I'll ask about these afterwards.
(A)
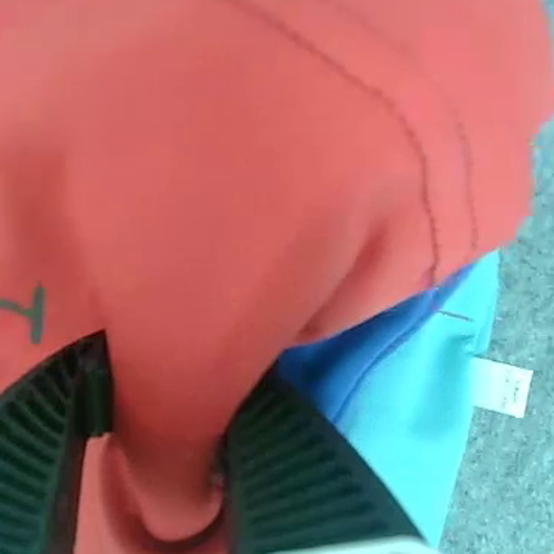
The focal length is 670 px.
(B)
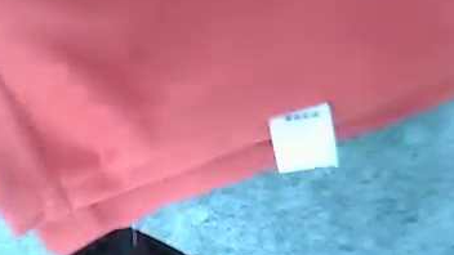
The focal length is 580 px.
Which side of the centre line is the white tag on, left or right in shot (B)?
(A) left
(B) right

(B) right

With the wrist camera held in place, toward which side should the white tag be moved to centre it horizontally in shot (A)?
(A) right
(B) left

(B) left

